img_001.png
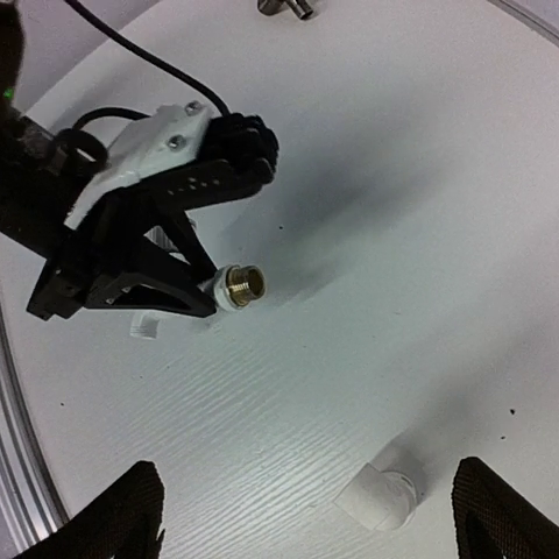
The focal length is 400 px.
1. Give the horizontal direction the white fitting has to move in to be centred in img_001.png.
left
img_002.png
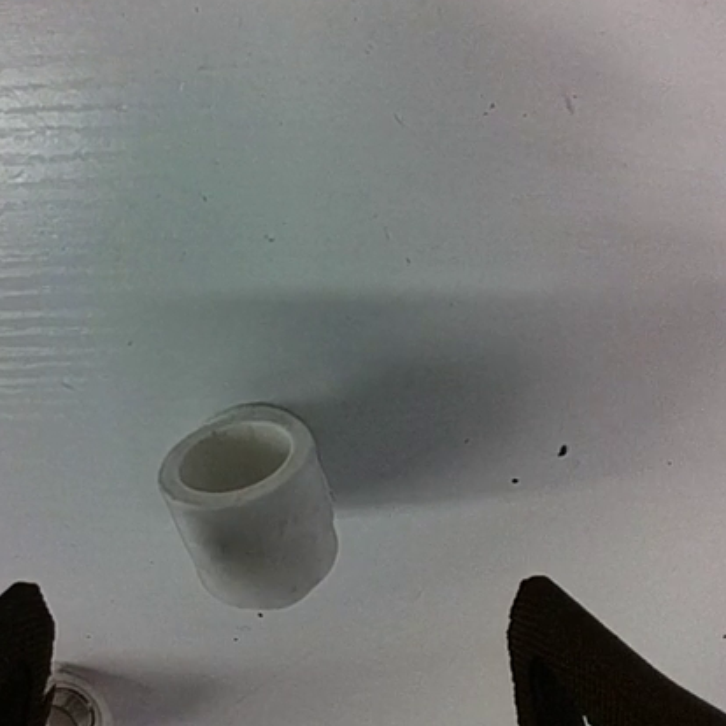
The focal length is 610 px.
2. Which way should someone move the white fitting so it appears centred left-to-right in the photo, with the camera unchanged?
right
